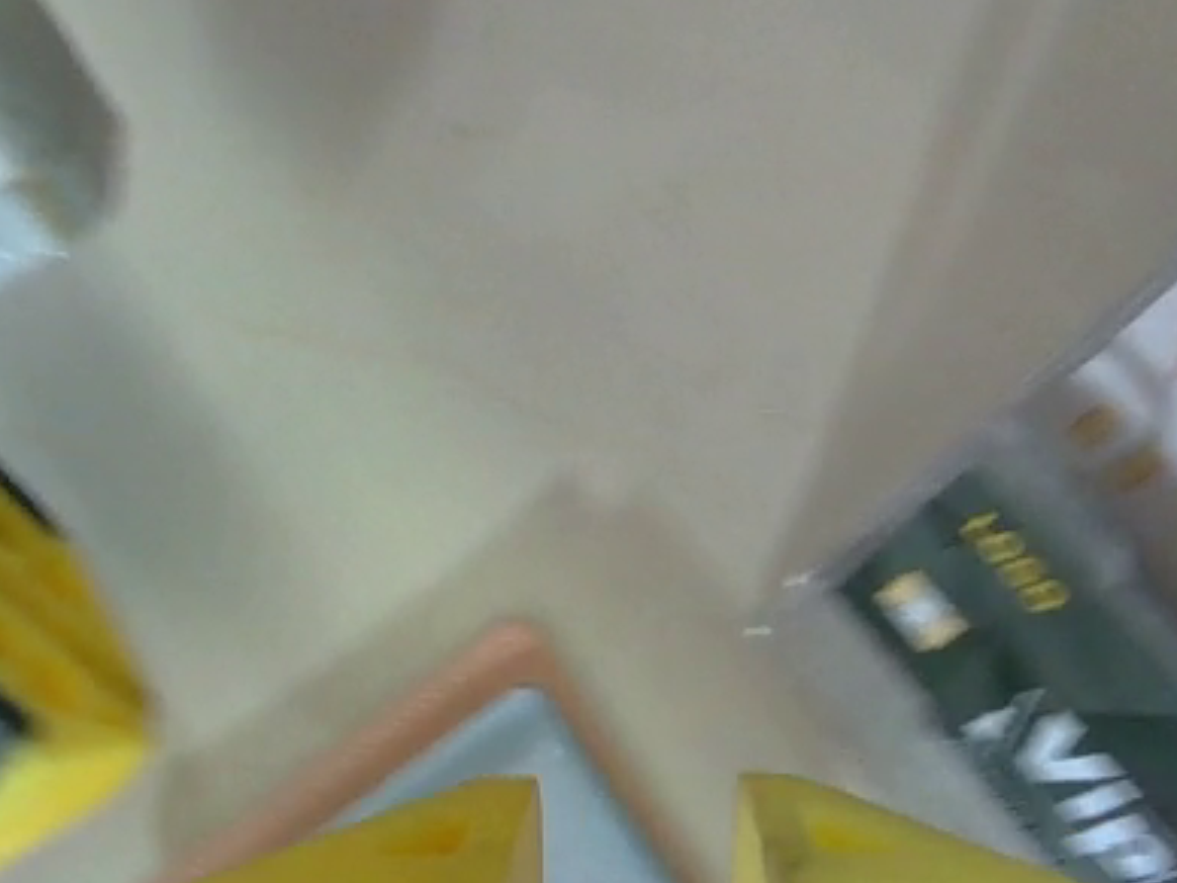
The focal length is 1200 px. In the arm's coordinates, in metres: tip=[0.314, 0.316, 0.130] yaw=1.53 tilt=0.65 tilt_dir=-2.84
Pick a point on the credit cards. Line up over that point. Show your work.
Credit cards: at (1069, 729)
Where the gripper would land: (797, 698)
Error right in the image: about 0.041 m
Error up in the image: about 0.000 m
Image right, in the arm's axes = (cos(yaw), sin(yaw)) = (cos(1.53), sin(1.53)) = (0.041, 0.999)
Image up, in the arm's axes = (-sin(yaw), cos(yaw)) = (-0.999, 0.041)
Move = error right * image right + error up * image up = 0.041 * (0.041, 0.999) + 0.000 * (-0.999, 0.041) = (0.002, 0.041) m
Target = tip + move = (0.314, 0.316) + (0.002, 0.041) = (0.316, 0.357) m
Distance to move = sqrt(0.002^2 + 0.041^2) = 0.041 m
Lined up before moving (within 0.02 m)? 0.041 >= 0.02, so no
